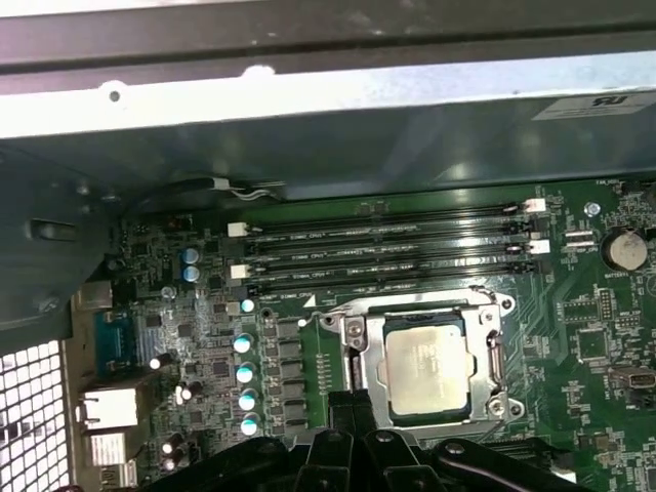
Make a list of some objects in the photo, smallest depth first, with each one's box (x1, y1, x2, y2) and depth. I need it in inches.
1. black cable: [122, 177, 214, 216], 6.3 in
2. silver CPU processor: [320, 287, 525, 439], 8.1 in
3. green computer motherboard: [113, 179, 656, 491], 8.2 in

